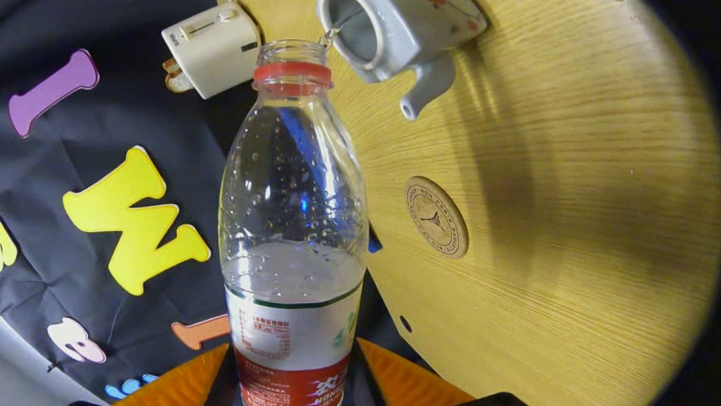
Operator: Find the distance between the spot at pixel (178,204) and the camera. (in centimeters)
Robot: It's roughly 57.4 centimeters from the lens.
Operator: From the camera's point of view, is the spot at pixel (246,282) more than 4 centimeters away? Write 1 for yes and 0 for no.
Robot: 1
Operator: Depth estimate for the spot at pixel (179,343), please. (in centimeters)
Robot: That's 64.6 centimeters.
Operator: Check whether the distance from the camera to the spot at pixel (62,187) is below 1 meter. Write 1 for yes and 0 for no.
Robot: 1
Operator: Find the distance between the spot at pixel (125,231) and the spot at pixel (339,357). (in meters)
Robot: Just about 0.694 meters.
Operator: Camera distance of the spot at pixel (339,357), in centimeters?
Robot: Maybe 10.5 centimeters.
